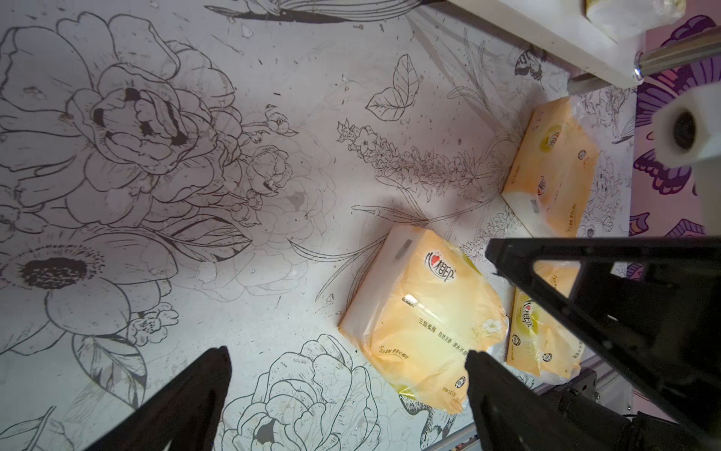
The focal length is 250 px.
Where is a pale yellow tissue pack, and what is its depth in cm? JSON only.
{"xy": [424, 312], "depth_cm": 17.4}
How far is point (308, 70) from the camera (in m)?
0.178
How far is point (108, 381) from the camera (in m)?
0.135
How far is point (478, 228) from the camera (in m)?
0.270
